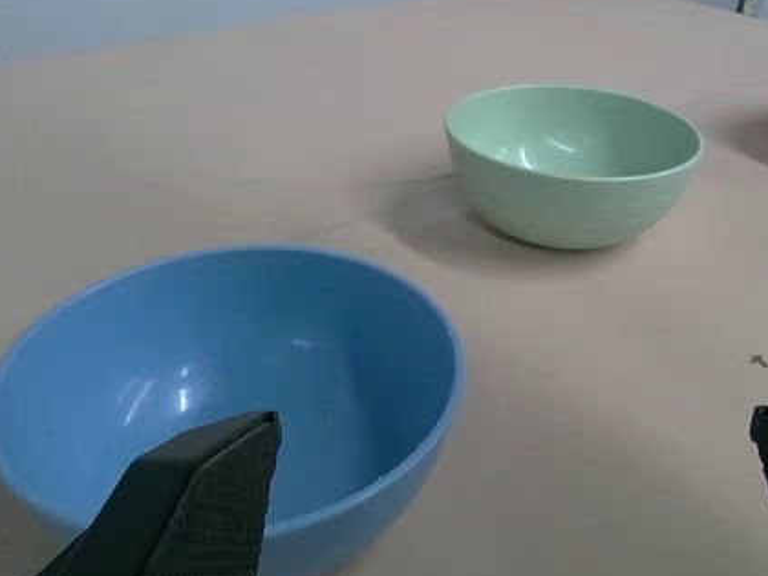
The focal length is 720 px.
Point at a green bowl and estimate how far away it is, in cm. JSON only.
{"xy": [547, 185], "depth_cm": 32.2}
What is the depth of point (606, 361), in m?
0.306
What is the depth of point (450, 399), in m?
0.200
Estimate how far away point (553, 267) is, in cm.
36.1
